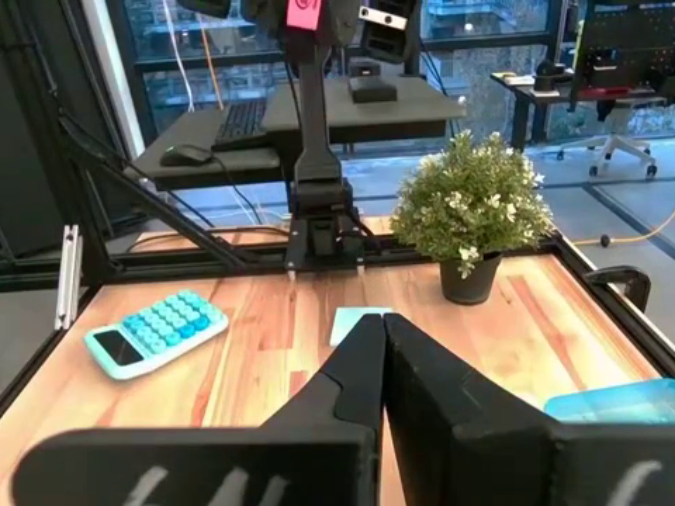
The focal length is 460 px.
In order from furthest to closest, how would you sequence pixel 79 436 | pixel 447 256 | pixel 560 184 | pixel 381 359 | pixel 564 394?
pixel 560 184 → pixel 447 256 → pixel 564 394 → pixel 381 359 → pixel 79 436

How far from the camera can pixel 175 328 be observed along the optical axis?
1.917ft

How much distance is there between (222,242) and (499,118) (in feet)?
11.49

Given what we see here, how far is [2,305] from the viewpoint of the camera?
2.31 meters

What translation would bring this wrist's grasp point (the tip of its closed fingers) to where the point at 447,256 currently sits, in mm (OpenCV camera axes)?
(123, -14, 445)

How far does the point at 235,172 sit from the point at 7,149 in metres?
2.22

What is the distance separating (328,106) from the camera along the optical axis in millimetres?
1151

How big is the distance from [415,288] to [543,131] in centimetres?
353.6

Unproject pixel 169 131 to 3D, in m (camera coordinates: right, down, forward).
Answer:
(-0.485, -0.351, 1.315)

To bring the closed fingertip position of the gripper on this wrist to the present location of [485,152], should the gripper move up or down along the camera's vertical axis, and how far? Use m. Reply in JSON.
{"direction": "up", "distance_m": 0.137}

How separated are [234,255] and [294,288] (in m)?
0.12

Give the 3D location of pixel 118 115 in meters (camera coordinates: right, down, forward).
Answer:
(-1.522, -0.955, 3.165)

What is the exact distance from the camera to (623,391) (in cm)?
46.1

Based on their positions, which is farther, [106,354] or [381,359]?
[106,354]

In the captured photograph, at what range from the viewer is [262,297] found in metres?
0.67

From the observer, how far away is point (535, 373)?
0.51m

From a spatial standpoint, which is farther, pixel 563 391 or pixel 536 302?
pixel 536 302

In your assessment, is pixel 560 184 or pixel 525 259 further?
pixel 560 184

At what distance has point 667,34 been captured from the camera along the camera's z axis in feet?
6.80

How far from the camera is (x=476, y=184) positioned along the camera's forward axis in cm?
52.1

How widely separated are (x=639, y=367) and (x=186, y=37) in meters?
3.68

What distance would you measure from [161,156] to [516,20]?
3306 mm

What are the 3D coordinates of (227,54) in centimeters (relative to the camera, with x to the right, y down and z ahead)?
(-84.3, -152.2, 347.3)

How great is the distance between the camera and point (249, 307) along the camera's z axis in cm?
65.4

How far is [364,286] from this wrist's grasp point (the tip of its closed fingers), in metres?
0.58

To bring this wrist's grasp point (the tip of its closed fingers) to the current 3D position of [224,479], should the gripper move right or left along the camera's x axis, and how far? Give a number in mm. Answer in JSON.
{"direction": "left", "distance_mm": 21}

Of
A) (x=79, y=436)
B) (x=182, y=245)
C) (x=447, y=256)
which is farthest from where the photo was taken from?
(x=182, y=245)
